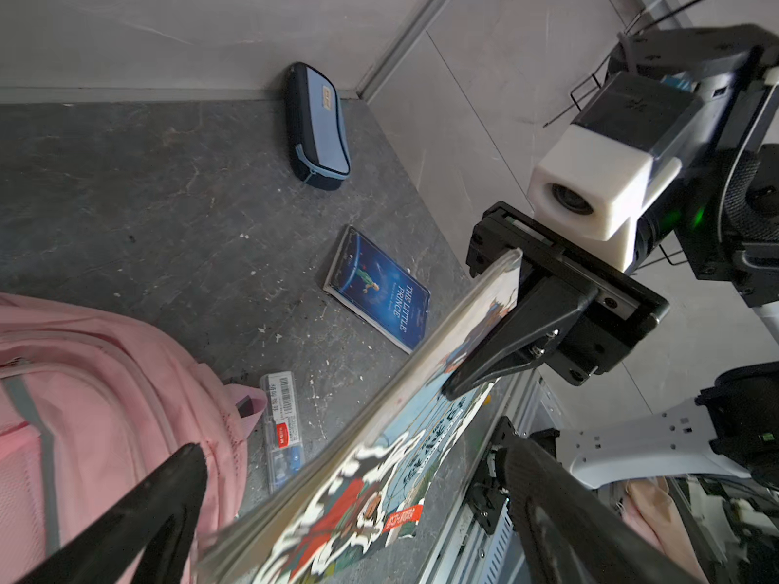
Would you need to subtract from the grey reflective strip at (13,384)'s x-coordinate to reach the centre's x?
No

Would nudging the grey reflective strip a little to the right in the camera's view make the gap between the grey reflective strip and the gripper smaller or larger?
Smaller

